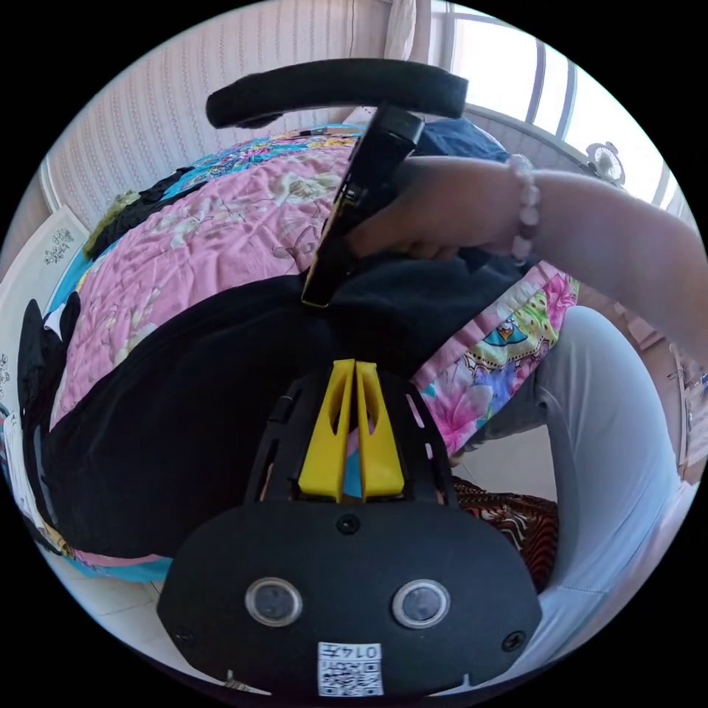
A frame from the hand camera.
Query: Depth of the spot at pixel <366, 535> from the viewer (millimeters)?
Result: 43mm
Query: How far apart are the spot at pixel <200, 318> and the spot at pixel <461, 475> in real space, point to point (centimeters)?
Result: 96.6cm
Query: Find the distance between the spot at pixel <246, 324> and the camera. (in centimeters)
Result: 19.2cm
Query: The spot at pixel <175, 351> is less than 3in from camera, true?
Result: nope
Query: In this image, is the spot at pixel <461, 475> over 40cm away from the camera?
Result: yep
